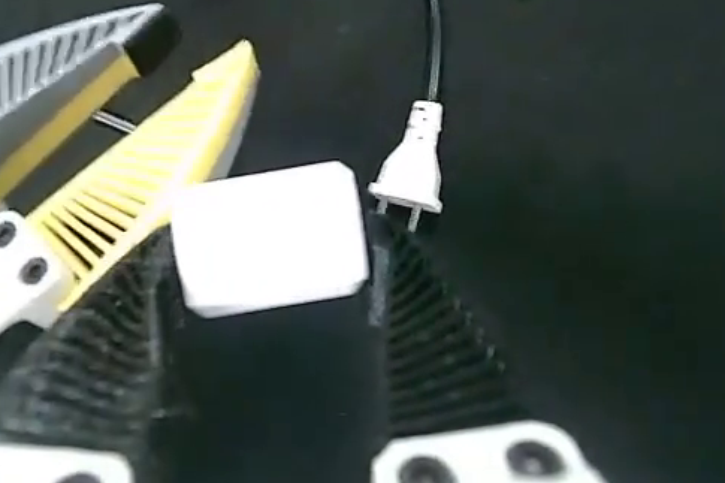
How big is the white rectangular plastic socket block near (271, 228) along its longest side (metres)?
0.034 metres
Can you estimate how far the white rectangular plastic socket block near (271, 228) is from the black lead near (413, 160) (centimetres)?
12.4 centimetres
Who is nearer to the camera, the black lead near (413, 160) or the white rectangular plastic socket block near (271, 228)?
the white rectangular plastic socket block
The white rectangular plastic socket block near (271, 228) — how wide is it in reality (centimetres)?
2.4 centimetres
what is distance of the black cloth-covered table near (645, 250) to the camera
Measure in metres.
0.246 metres
